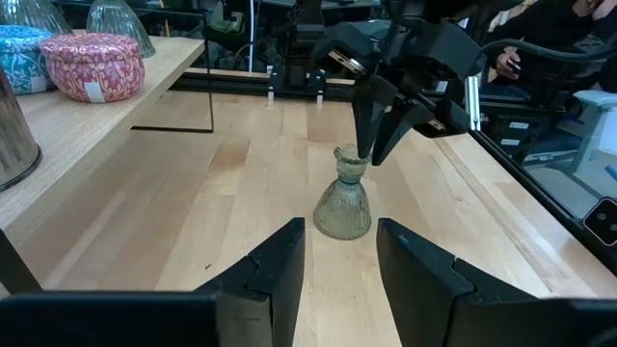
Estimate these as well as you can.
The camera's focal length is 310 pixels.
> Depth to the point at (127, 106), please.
233 millimeters
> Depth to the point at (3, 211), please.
134 millimeters
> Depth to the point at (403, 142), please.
568 millimeters
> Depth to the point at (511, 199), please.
446 millimeters
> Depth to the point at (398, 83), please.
326 millimeters
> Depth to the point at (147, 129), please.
522 millimeters
